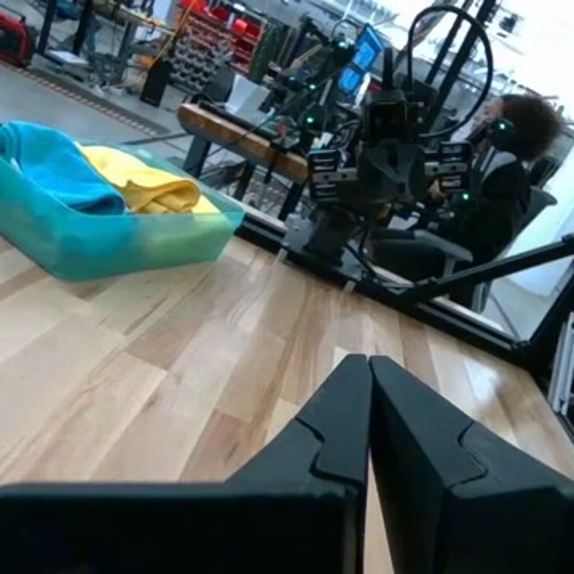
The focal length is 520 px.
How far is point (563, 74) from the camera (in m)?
4.56
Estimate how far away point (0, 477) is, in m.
0.26
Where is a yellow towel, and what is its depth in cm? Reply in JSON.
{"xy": [157, 192], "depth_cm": 54.2}
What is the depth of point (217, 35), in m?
4.58
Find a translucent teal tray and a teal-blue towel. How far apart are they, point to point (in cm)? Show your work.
Translucent teal tray: pixel (86, 246), depth ~ 43.9 cm
Teal-blue towel: pixel (47, 153), depth ~ 49.5 cm
Difference across the image ~ 11.5 cm
Depth difference = 49.5 - 43.9 = 5.6 cm
Straight-line distance = sqrt(difference across the image**2 + depth difference**2) = sqrt(11.5**2 + 5.6**2) = 12.8 cm
